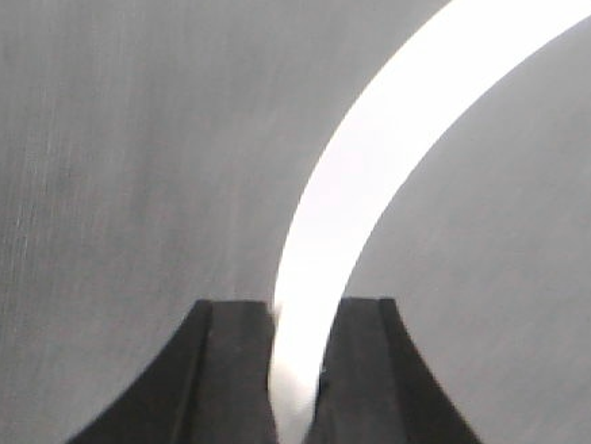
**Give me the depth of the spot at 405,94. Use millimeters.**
100 mm.

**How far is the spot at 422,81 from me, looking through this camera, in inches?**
3.9 in.

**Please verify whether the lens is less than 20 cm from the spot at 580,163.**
No.

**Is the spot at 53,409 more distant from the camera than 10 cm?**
Yes.

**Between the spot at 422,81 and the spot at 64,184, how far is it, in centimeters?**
24.6 cm.

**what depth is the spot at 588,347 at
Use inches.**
12.5 in.

